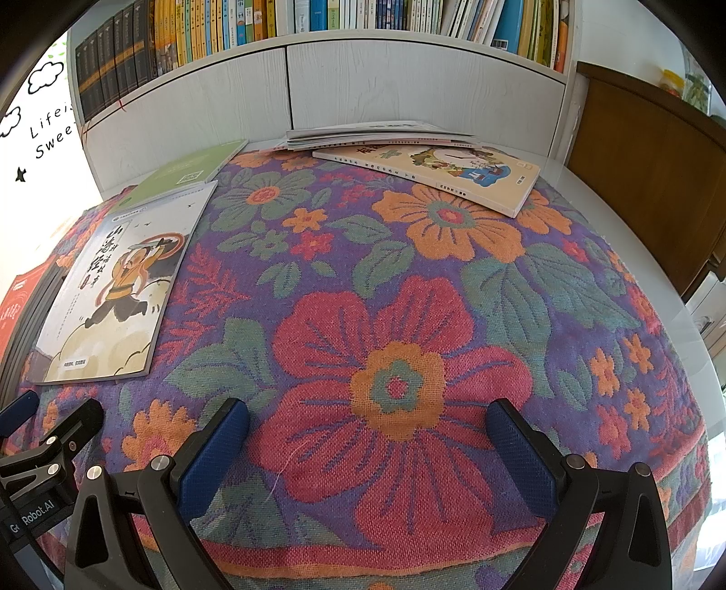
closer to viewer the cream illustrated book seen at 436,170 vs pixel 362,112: the cream illustrated book seen at 436,170
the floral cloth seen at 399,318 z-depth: 13.4 centimeters
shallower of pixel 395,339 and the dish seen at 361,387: not in the image
